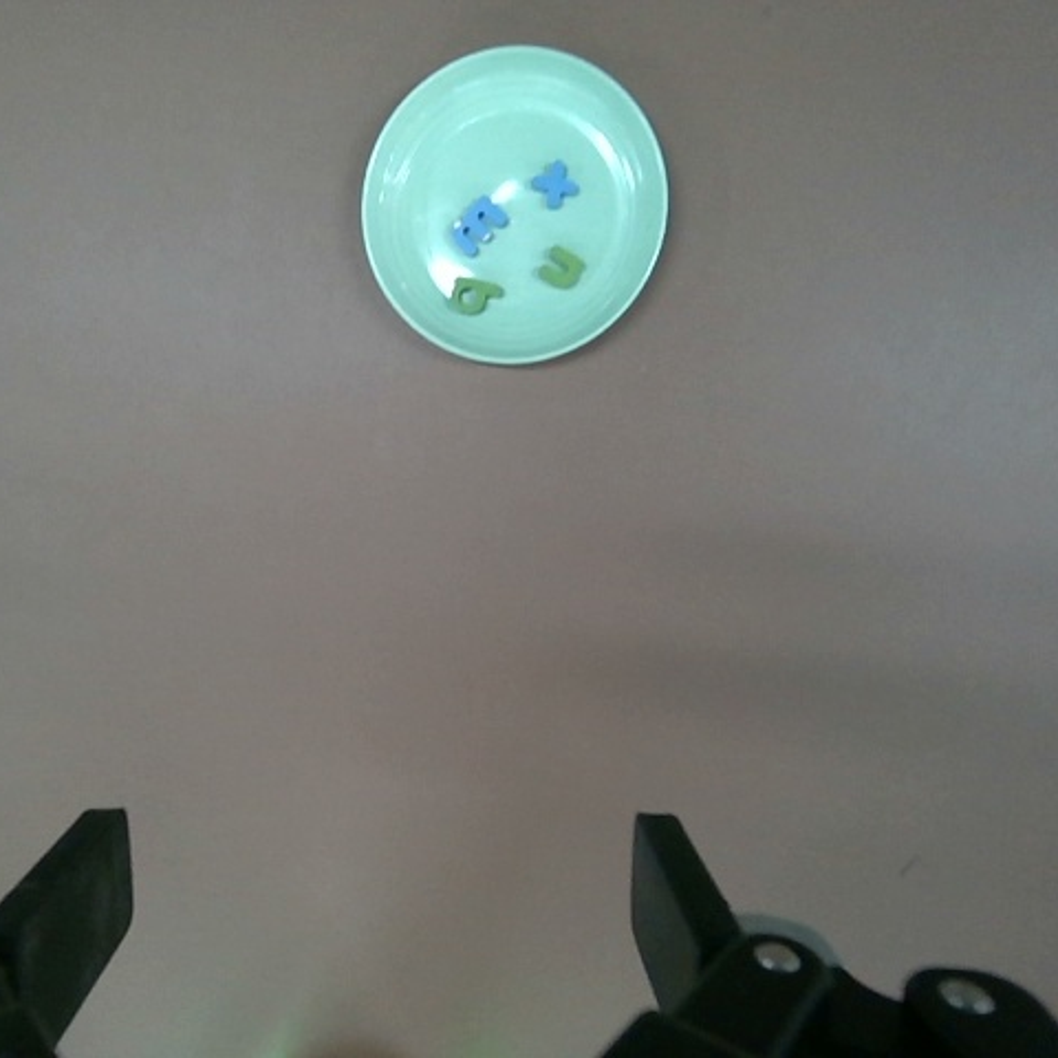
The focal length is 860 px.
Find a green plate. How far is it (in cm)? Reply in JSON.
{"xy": [488, 126], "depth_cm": 56.9}
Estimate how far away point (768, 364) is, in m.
0.580
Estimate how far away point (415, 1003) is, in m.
0.683
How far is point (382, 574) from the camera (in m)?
0.630
